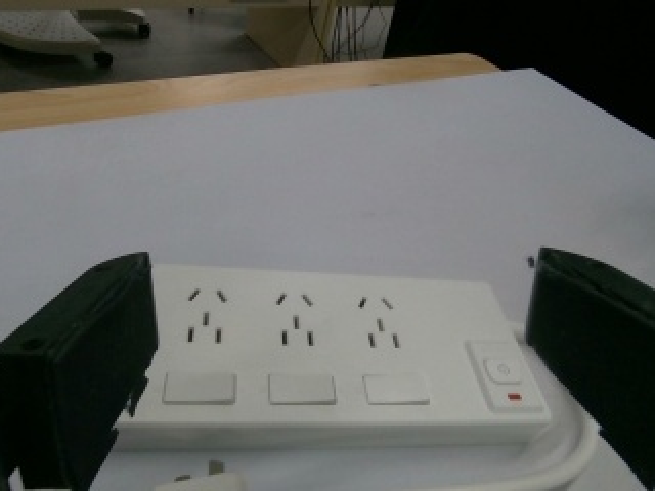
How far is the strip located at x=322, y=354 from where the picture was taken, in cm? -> 21.1 cm
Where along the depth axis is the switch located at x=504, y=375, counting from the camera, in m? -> 0.224 m
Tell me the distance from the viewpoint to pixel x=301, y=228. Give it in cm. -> 30.6 cm
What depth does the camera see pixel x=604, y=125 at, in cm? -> 54.7 cm
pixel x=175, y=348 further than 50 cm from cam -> nope
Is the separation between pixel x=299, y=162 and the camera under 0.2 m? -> nope
